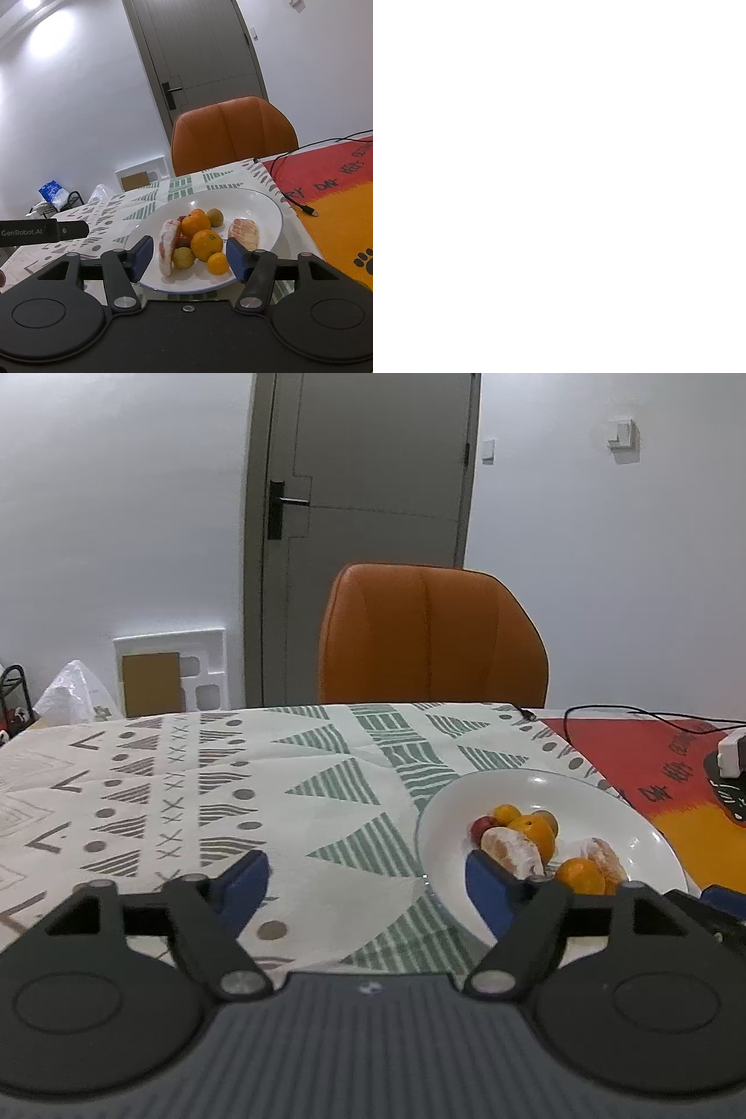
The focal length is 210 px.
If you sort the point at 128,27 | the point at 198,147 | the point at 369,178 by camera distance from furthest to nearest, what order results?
the point at 128,27, the point at 198,147, the point at 369,178

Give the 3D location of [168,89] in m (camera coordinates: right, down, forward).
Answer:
(-0.143, -0.768, 1.577)

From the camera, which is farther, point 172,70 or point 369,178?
point 172,70

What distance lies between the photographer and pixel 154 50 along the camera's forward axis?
1.45m

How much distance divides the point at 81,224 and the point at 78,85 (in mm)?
1851

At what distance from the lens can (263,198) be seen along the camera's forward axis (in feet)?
0.94

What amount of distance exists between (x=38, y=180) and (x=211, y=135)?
1.99 metres

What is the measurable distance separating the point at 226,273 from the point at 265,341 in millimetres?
192

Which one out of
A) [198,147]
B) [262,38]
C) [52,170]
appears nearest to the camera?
[198,147]

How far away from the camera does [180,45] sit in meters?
1.43

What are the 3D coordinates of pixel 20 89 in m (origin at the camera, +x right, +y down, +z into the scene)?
(-1.686, -0.996, 1.508)

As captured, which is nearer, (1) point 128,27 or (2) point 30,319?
(2) point 30,319

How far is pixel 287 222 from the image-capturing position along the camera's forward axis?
0.25m

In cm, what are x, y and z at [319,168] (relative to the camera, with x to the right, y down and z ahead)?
(28.0, -3.8, 39.1)

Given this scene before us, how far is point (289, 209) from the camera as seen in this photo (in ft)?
0.87

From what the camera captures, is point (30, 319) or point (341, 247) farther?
point (341, 247)

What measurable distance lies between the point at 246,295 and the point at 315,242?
22.0 centimetres

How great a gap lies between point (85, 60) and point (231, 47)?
1231mm

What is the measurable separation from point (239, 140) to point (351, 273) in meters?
0.69

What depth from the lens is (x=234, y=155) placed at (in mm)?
808

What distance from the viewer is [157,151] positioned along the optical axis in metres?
1.76

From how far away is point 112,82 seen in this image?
5.083 ft

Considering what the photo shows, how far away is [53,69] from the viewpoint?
4.821 feet
